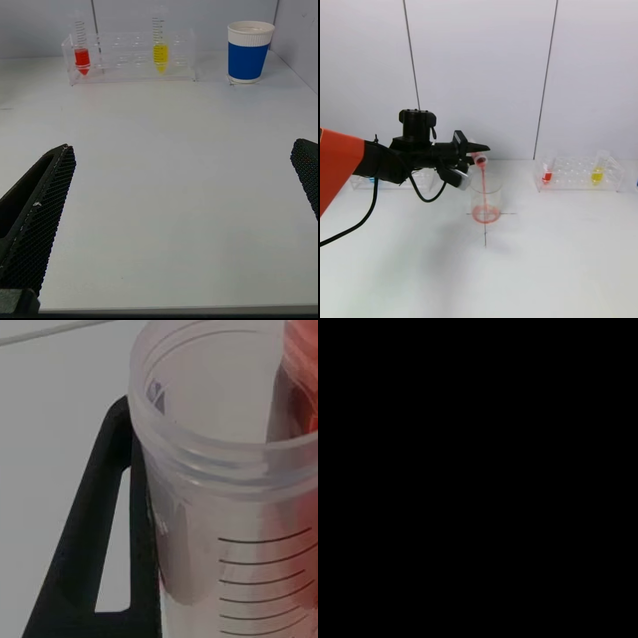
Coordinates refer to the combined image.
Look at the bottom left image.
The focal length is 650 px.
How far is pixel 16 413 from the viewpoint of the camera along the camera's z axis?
0.373 metres

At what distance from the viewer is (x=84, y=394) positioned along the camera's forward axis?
0.375m

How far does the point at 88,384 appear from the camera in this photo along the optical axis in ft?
1.237

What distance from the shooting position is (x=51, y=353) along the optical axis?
0.386 m

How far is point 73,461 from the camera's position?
0.360m

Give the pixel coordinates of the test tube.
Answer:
(246, 503)

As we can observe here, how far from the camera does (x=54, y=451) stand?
36.3cm
